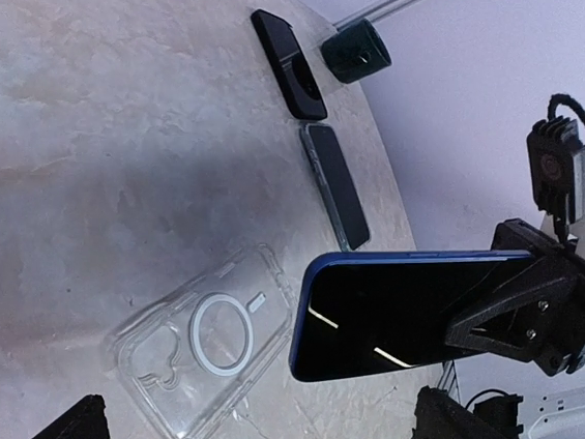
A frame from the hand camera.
### How far am I from the phone at (x=376, y=312), measured at the fingertips? Measure in centimetres.
8.4 cm

